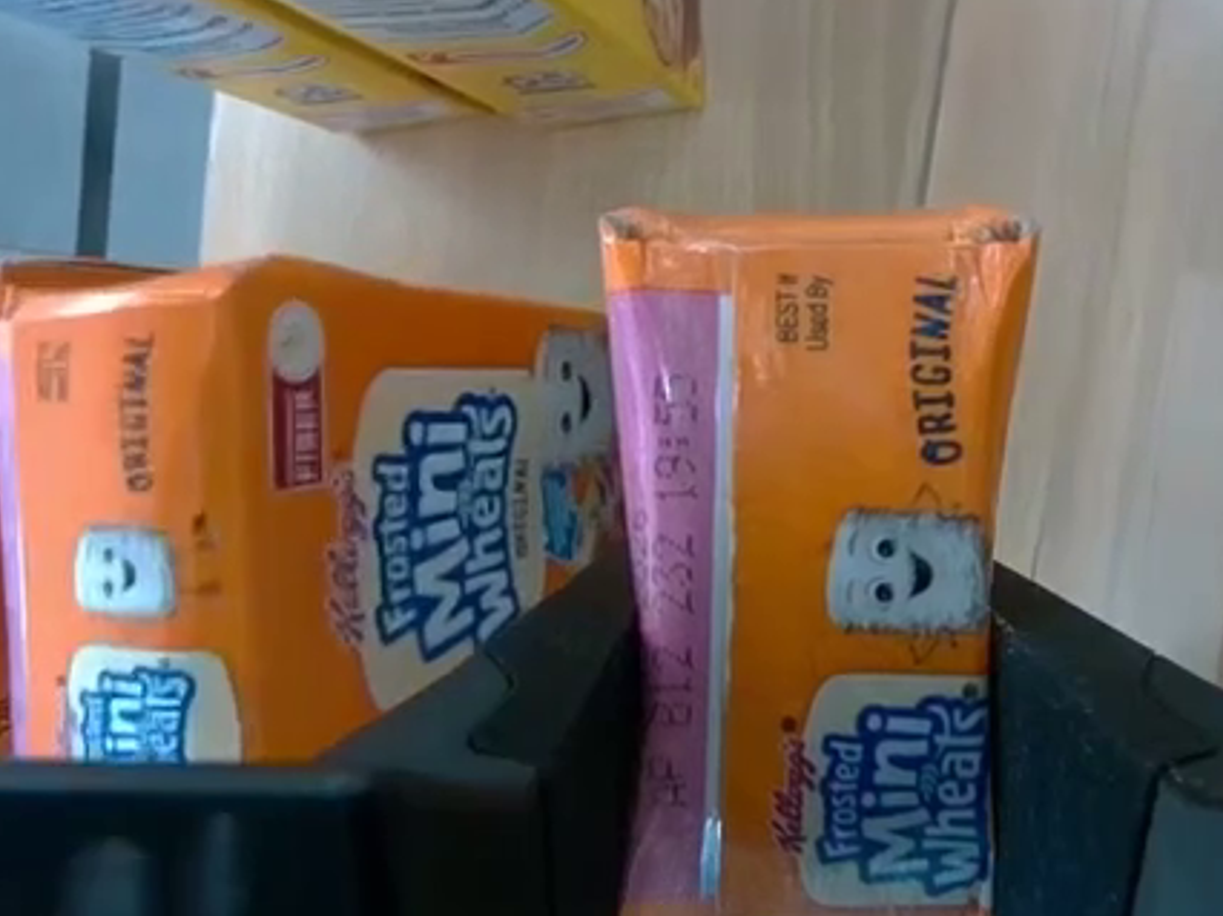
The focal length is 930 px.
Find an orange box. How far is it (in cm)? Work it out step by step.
Location: (813, 328)
Endpoints: (635, 567), (989, 567)
Size in the image = 989 - 635 = 354 px
Actual size ~ 3.0 cm
Distance from the camera = focal length * actual size / size in the image = 930 * 3.0 / 354 = 7.9 cm
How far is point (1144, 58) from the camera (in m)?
0.32
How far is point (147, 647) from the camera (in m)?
0.10
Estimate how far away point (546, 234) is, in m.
0.23
